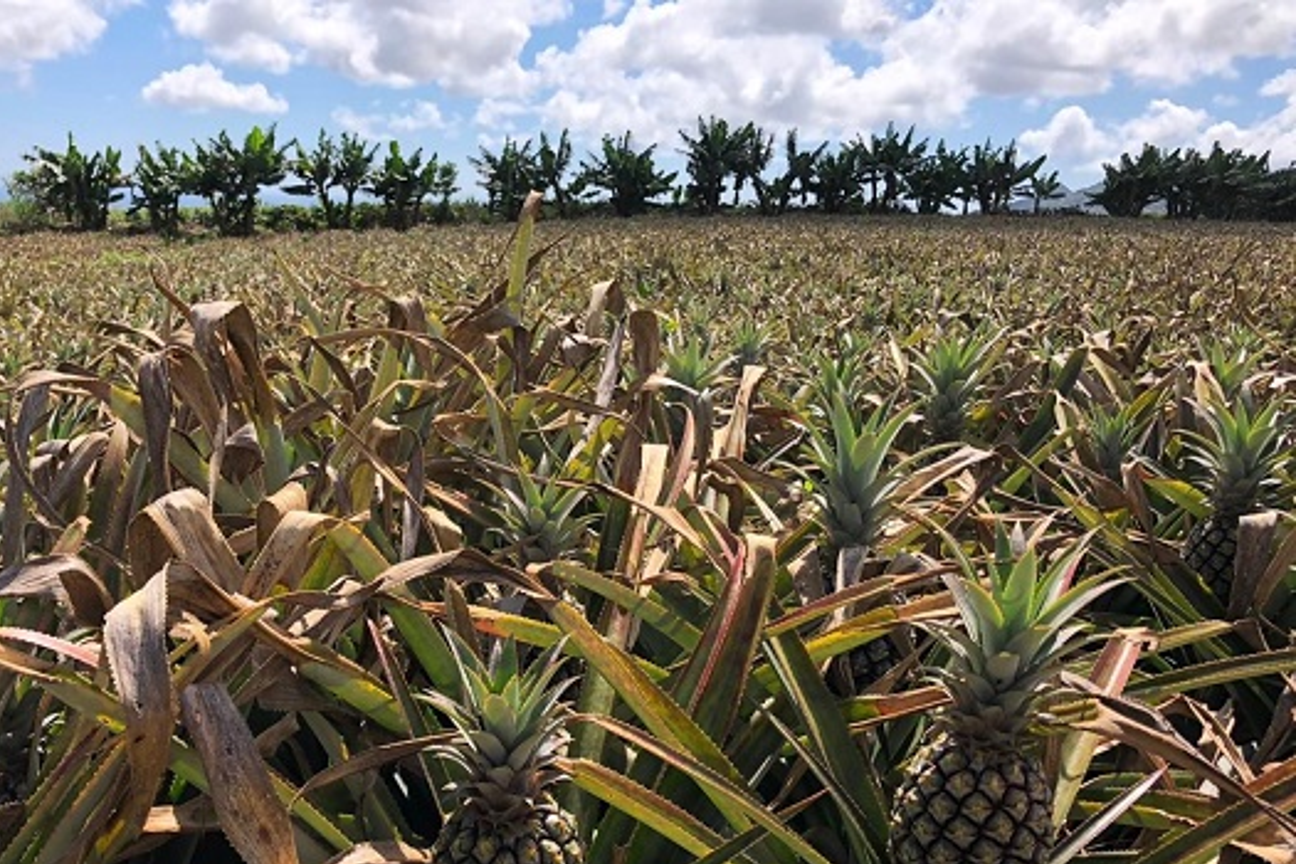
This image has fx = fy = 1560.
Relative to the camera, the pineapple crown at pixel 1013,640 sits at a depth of 1.20 metres.
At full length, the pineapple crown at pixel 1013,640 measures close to 0.17 metres.
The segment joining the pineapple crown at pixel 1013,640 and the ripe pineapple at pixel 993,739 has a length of 0.08 metres.
